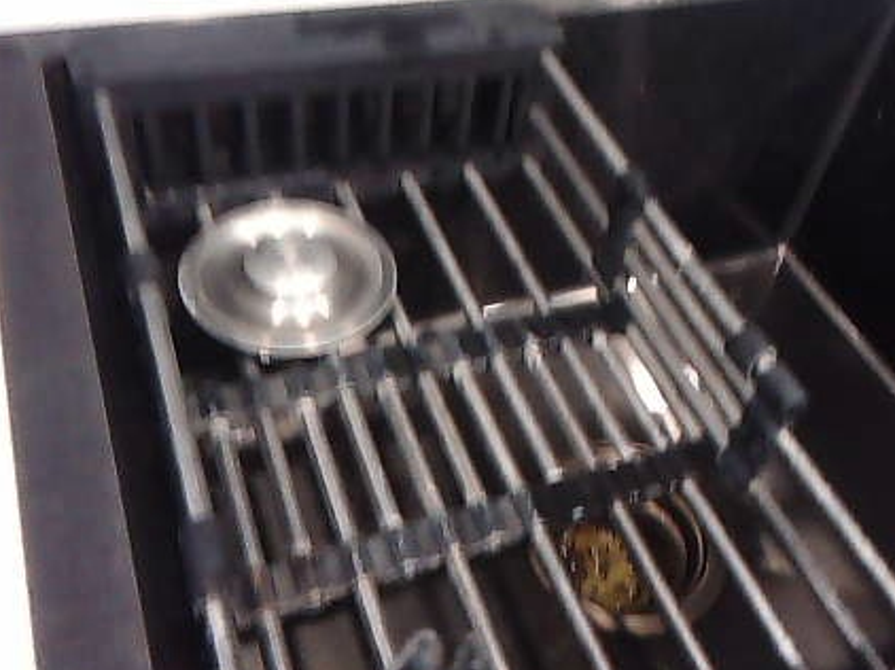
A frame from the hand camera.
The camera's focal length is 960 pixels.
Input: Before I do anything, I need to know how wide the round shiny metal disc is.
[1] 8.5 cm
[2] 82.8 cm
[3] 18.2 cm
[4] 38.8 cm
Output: [1] 8.5 cm
